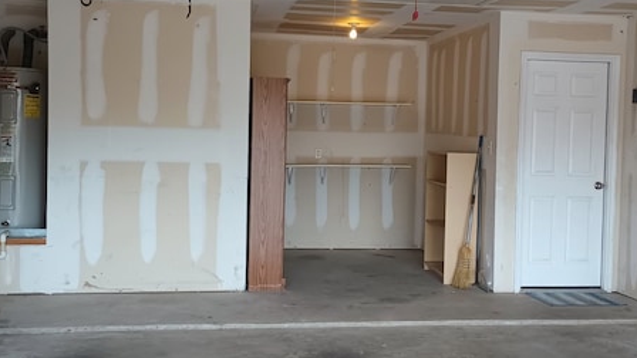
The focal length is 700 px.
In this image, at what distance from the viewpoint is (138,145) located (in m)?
5.61

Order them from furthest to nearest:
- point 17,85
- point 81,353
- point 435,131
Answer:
point 435,131
point 17,85
point 81,353

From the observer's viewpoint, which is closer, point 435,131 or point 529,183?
point 529,183

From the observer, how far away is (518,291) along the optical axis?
5.95 m

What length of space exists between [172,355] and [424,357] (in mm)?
1520

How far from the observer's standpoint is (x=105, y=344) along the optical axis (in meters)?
4.42

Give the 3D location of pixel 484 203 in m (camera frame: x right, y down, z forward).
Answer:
(1.46, 0.22, 6.16)

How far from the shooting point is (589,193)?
6027 millimetres

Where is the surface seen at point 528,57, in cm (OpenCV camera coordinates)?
(177, -102, 584)

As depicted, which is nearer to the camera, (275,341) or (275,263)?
(275,341)

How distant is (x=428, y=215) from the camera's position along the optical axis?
22.8ft

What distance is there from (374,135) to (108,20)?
11.5 ft

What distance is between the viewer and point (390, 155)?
317 inches

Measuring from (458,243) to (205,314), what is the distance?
243 centimetres

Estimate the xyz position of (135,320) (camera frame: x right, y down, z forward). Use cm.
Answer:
(-126, 97, 487)

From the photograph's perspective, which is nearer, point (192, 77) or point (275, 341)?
point (275, 341)

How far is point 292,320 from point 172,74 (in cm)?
218

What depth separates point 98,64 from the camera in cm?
550

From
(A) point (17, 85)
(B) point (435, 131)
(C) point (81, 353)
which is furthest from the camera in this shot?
(B) point (435, 131)

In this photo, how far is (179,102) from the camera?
5.63 meters

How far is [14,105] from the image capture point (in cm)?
552

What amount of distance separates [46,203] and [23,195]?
18 centimetres

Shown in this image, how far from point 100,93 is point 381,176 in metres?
3.57
